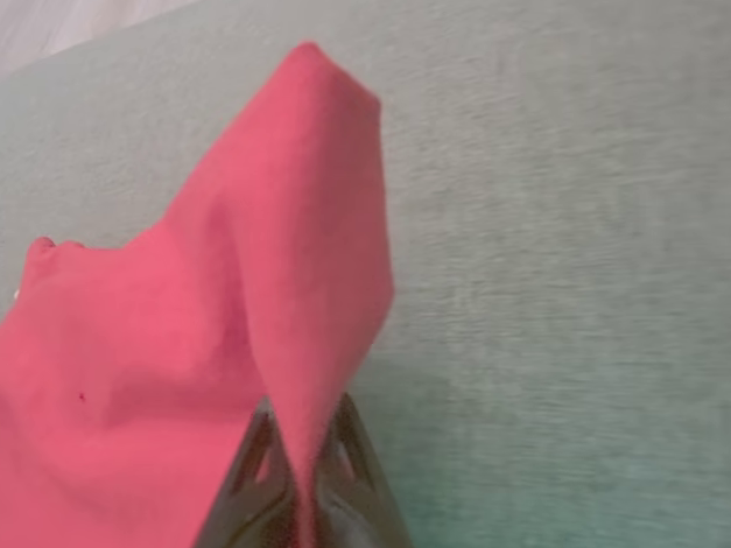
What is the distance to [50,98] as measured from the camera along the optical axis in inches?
13.45

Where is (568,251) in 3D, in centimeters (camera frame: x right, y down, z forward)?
(5.5, -0.6, 16.9)

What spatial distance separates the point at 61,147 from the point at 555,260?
10.19 inches

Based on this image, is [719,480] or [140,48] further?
[140,48]

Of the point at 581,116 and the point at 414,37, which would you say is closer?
the point at 581,116

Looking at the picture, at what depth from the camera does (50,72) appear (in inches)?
14.55

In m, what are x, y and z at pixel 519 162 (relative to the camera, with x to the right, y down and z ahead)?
(0.046, -0.033, 0.190)

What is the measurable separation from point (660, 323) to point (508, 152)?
0.07m

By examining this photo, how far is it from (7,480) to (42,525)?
0.075 ft

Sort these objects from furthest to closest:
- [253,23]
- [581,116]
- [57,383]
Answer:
[253,23] → [581,116] → [57,383]

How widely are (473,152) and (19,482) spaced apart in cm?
17.6

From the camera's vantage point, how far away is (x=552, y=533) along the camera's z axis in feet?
0.44

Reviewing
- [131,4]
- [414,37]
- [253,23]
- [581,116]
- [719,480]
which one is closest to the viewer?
[719,480]

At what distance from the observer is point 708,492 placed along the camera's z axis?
5.09 inches

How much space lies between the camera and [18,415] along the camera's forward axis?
155 mm

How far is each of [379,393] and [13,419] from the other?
110mm

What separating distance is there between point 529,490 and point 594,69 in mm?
136

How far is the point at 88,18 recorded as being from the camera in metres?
1.25

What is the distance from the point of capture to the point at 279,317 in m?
0.09

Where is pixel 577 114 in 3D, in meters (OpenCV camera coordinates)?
(0.064, -0.048, 0.193)

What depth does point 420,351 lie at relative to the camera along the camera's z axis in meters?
0.17

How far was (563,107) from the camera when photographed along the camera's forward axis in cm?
19.6

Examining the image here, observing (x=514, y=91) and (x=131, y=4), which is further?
(x=131, y=4)
